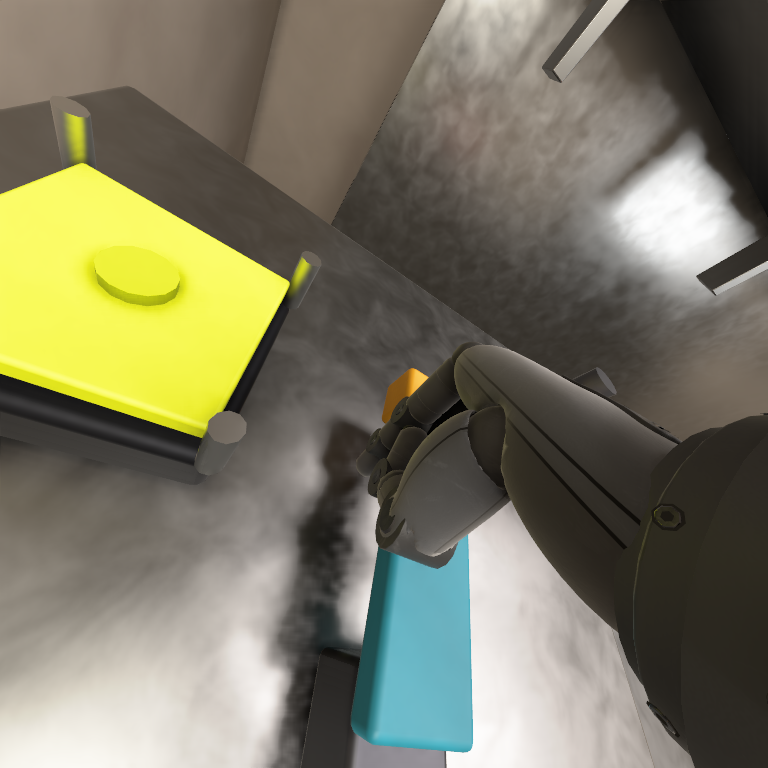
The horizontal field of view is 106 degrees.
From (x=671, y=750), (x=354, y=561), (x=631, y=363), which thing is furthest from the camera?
(x=631, y=363)

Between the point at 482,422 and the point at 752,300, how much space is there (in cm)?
191.8

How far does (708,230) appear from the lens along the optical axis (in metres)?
1.028

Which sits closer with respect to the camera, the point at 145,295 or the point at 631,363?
the point at 145,295

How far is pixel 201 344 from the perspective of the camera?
0.543ft

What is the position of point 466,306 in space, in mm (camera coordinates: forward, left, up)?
(1362, -388, 365)

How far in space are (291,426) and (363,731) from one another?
0.624ft

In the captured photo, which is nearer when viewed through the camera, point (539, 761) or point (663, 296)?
point (539, 761)

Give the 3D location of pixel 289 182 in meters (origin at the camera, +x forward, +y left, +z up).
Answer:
(1.766, 0.576, 1.229)

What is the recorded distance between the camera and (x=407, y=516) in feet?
0.314

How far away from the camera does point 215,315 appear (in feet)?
0.589

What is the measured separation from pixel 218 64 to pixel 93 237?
1446 millimetres

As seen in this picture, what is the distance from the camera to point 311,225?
0.436 metres

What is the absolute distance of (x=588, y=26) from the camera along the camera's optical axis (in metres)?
0.488

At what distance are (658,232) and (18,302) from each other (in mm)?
1562

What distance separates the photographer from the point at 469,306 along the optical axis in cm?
136.1

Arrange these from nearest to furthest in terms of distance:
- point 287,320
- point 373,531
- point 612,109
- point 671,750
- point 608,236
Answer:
point 373,531 < point 287,320 < point 671,750 < point 612,109 < point 608,236

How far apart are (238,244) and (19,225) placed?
20.7 cm

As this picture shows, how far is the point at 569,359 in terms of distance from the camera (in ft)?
5.109

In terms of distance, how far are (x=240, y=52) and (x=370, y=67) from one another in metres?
0.583

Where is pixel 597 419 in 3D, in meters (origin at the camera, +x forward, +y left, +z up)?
(0.064, -0.047, -0.008)

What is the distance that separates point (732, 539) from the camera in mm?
35

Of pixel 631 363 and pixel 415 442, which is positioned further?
pixel 631 363
